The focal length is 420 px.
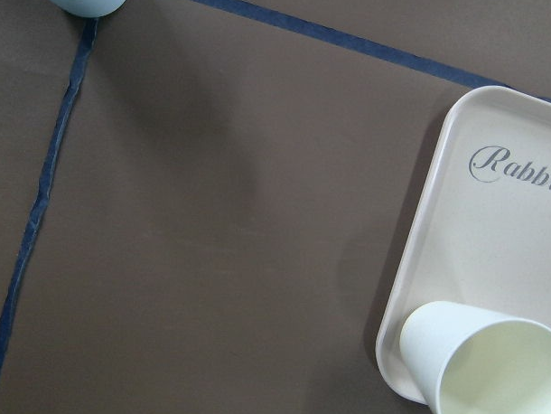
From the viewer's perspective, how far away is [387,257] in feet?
0.969

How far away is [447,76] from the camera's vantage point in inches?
11.69

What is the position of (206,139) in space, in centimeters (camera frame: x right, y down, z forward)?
(-4.7, -4.6, 28.6)

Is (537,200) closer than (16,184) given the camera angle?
No

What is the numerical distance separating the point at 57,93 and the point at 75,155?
0.140ft

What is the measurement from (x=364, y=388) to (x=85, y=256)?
0.213m

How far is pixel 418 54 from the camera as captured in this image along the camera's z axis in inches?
11.62

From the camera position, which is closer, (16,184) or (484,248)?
(16,184)

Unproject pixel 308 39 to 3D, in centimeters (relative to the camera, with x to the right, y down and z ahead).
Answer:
(2.3, -11.5, 29.0)

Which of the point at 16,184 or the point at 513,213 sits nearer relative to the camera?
the point at 16,184

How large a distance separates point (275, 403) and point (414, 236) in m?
0.151

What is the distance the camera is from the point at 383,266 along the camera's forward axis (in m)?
0.295

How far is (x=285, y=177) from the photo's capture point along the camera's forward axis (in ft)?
0.952

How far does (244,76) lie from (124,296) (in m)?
0.171

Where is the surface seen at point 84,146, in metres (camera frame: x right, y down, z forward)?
(-0.128, -0.040, 0.281)

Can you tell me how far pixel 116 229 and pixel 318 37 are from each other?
190 mm

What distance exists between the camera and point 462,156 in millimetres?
297

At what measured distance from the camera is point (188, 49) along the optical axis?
28.5cm

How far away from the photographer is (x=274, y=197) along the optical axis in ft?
0.951

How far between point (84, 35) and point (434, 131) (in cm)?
24.8

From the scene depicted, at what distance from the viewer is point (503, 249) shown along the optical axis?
30.0 centimetres
